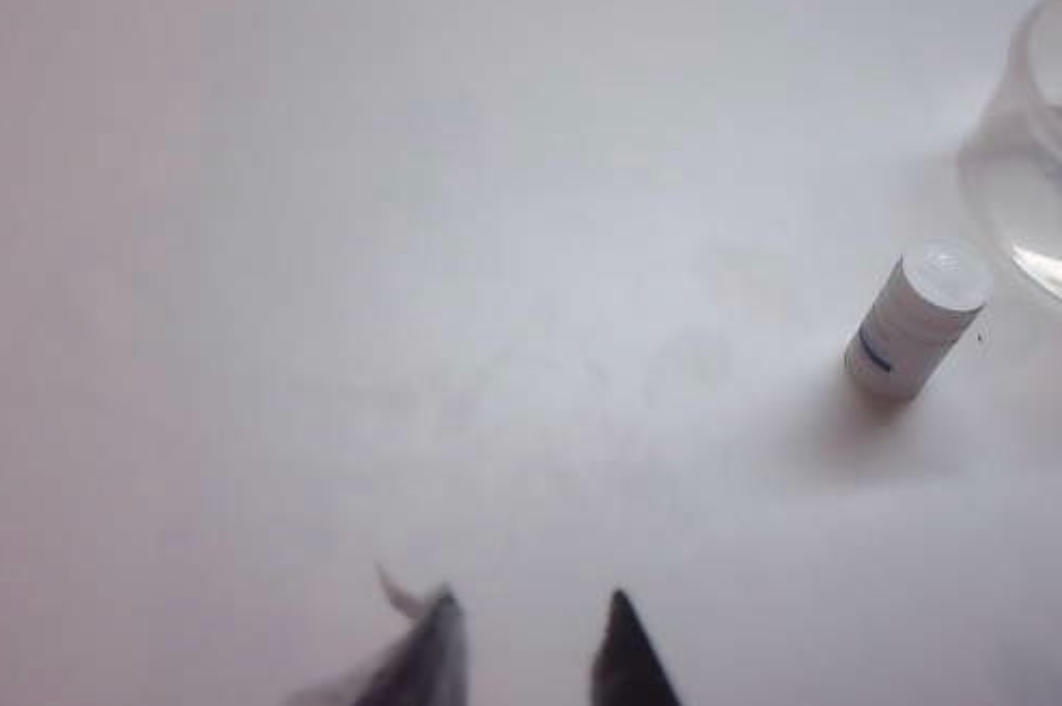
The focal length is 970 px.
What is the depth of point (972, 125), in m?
0.483
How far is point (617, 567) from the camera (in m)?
0.325
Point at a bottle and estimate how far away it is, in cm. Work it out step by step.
Pixel: (916, 323)
Opposite edges: (877, 294), (951, 350)
Size in the image = √((951 - 877)² + (350 - 294)²) = 93 px
Real size ≈ 3.2 cm
Distance = focal length · real size / size in the image = 970 · 3.2 / 93 = 33.4 cm
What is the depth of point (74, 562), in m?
0.304
